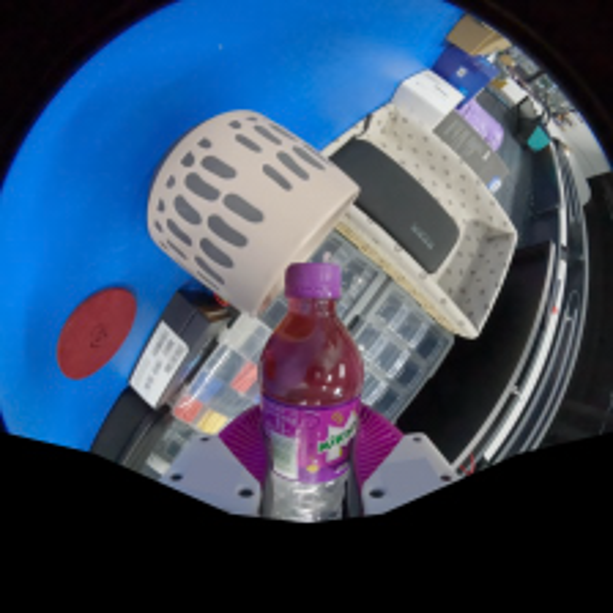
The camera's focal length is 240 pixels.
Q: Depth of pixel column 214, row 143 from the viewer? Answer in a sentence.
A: It's 8.0 centimetres away.
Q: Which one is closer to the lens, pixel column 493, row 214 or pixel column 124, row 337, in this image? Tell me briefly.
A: Pixel column 124, row 337.
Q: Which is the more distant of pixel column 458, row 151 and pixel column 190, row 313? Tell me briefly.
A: Pixel column 458, row 151.
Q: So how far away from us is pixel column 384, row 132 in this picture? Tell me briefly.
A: Maybe 35.1 centimetres.
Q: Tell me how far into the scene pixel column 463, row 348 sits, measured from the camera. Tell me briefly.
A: Close to 43.1 centimetres.
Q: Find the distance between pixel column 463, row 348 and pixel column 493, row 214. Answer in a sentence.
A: My estimate is 28.8 centimetres.
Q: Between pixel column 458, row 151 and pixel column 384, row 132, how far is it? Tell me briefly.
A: Roughly 16.4 centimetres in a straight line.
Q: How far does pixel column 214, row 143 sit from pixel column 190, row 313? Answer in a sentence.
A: I'd say 17.6 centimetres.
